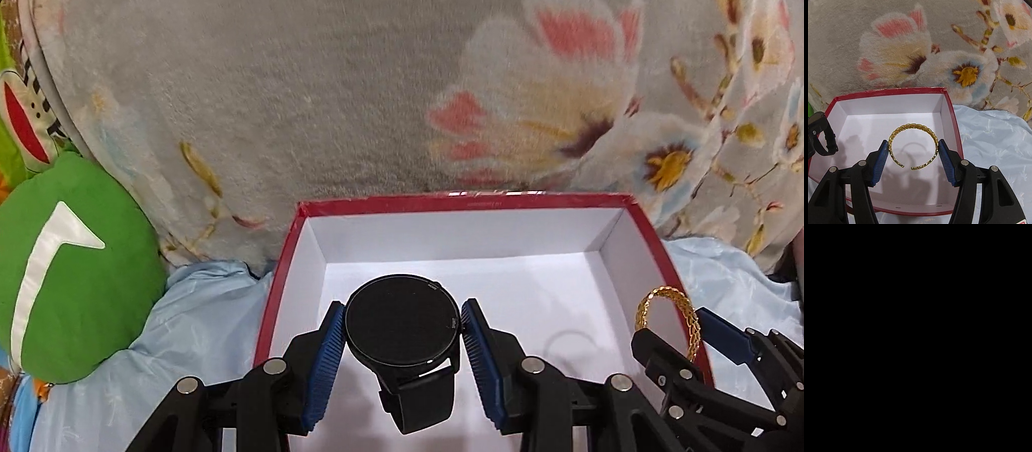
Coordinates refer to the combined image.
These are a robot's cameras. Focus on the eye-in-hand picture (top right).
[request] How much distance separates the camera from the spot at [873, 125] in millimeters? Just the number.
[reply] 286
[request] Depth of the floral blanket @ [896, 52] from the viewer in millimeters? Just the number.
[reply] 189
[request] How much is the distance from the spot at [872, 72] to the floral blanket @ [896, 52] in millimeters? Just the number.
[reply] 79
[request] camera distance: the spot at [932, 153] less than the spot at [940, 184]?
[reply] no
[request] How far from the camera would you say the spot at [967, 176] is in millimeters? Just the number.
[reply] 60
